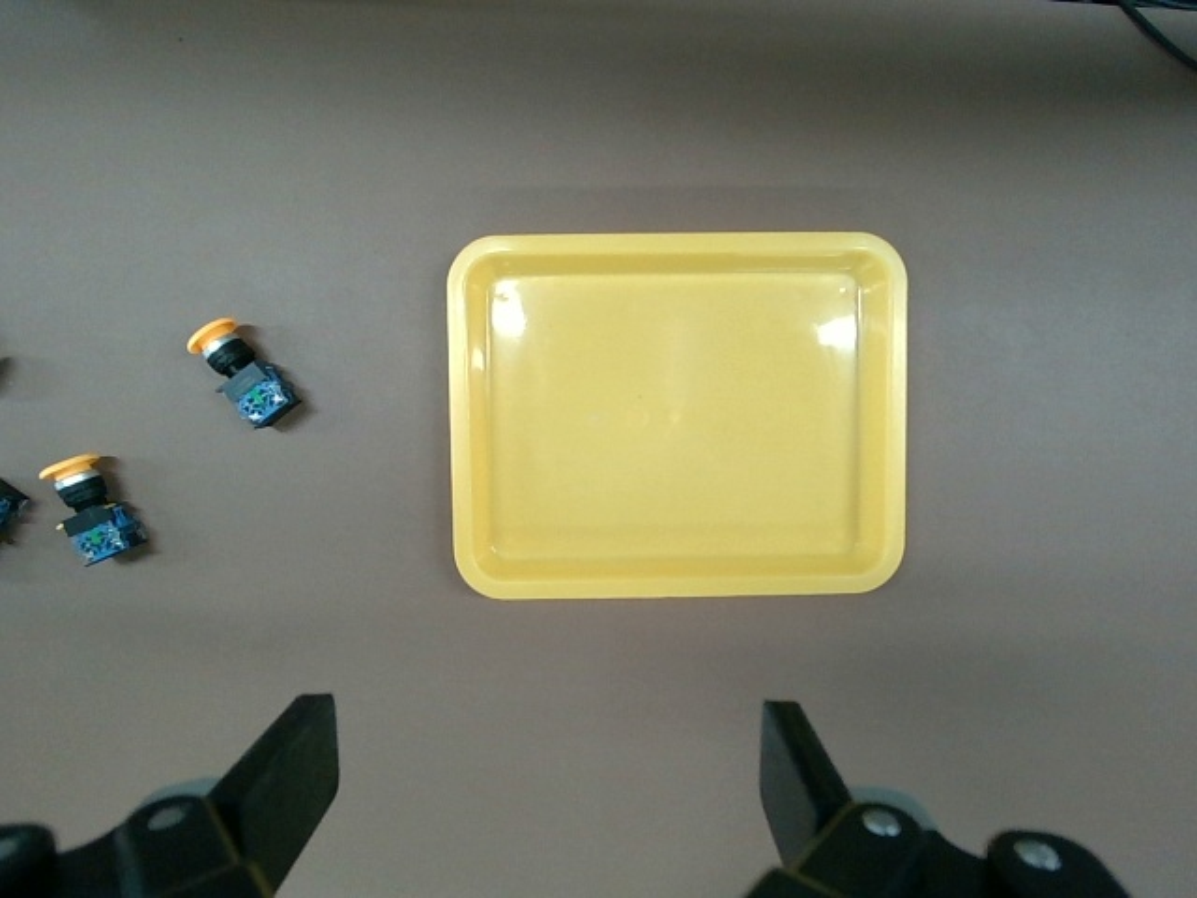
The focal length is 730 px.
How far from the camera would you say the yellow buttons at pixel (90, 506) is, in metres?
Approximately 0.53 metres.
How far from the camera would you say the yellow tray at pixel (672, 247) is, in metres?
Approximately 0.52 metres.
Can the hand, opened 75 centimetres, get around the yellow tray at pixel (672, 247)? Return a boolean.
True
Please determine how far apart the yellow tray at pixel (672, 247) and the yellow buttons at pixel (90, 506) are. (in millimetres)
Approximately 471 millimetres.
